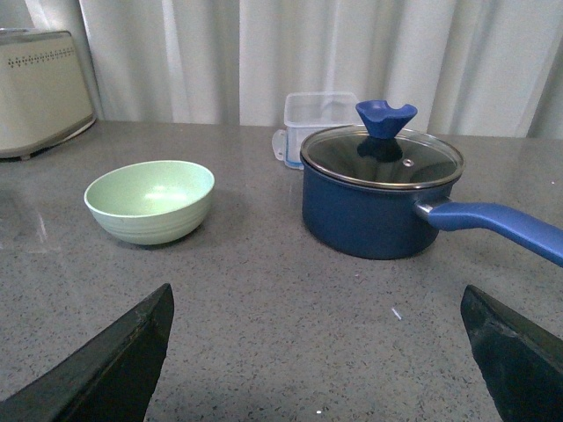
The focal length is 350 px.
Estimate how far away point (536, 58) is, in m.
0.629
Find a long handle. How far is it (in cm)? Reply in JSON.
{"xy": [501, 224], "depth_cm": 24.8}
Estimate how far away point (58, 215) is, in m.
0.432
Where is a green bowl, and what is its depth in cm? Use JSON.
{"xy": [151, 200], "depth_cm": 43.4}
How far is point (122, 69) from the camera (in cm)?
71.0
